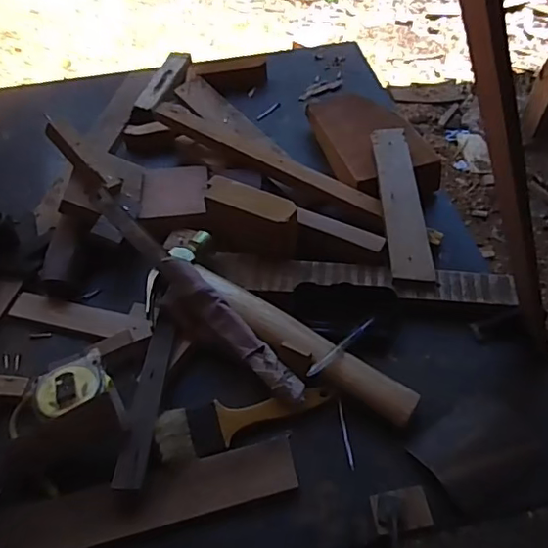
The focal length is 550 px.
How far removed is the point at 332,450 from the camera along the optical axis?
492 millimetres

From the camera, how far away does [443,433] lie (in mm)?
495

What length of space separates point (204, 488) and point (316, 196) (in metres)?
0.37

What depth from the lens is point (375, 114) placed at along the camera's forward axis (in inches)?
28.87

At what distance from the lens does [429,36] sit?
247.1 centimetres

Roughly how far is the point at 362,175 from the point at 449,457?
339 mm

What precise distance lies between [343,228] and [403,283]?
0.09 m

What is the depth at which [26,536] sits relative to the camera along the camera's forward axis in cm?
45.1

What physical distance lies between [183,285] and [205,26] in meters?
2.10

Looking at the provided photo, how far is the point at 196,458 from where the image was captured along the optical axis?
1.572 feet

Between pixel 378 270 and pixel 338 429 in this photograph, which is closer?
pixel 338 429

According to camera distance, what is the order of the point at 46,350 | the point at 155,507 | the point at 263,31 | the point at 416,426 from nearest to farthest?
the point at 155,507
the point at 416,426
the point at 46,350
the point at 263,31

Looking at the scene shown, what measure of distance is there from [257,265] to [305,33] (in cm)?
206.4

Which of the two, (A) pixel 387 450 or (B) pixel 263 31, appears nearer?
(A) pixel 387 450

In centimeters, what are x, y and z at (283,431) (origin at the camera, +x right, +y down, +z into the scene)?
(0.9, 14.4, 50.1)

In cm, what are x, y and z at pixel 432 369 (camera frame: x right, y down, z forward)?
(15.8, 9.5, 54.7)

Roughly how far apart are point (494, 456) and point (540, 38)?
2555 millimetres

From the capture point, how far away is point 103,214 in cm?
59.6

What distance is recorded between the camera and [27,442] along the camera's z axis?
47.9 cm

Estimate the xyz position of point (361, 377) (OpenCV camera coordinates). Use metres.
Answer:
(0.081, 0.096, 0.508)

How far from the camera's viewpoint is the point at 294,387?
0.51 metres

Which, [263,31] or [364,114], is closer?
[364,114]

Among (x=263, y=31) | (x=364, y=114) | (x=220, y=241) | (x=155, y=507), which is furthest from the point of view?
(x=263, y=31)
